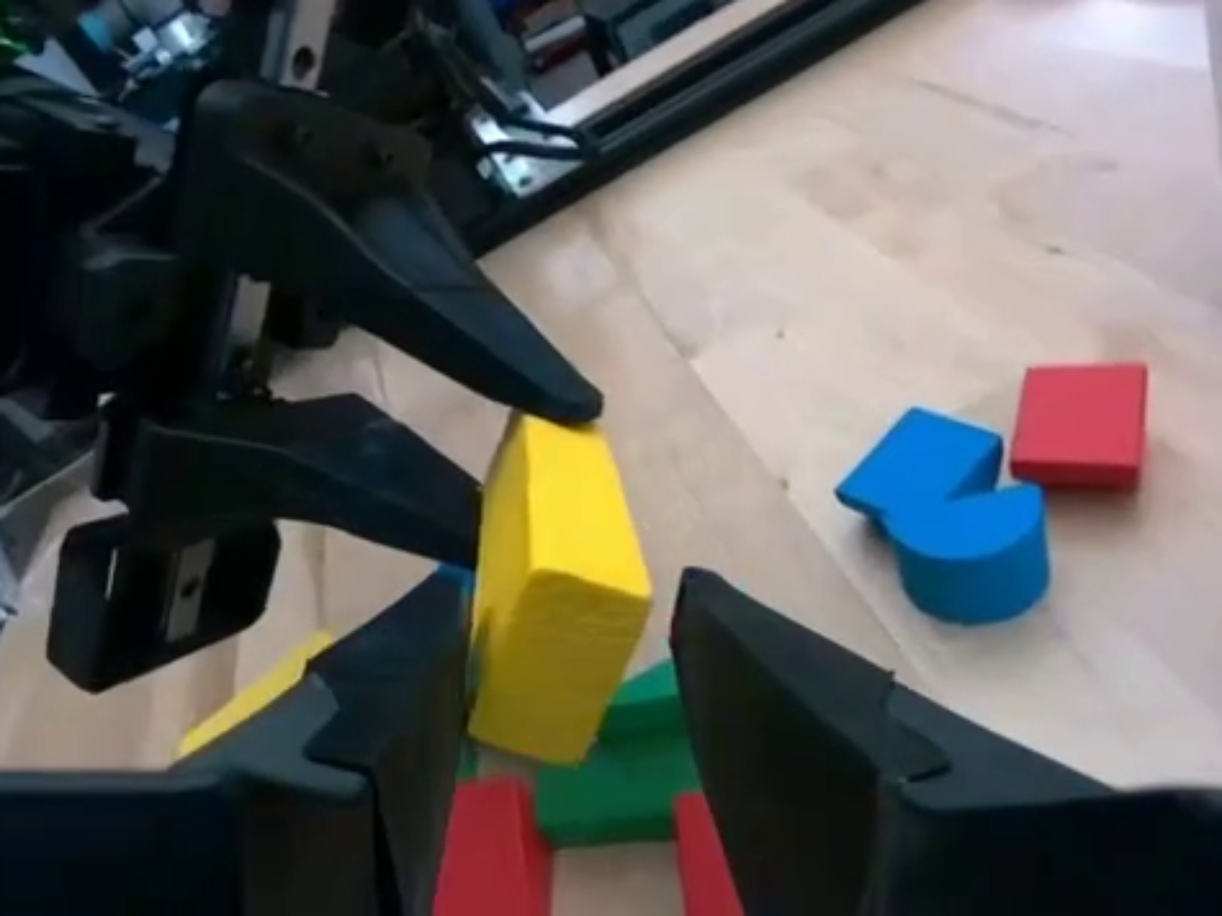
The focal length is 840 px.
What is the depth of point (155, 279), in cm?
15.8
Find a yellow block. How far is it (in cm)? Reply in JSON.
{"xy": [562, 582], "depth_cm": 9.4}
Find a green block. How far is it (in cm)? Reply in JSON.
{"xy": [603, 798], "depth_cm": 22.5}
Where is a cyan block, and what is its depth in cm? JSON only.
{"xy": [927, 464], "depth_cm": 24.1}
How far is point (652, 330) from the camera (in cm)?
39.8
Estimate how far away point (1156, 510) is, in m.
0.22
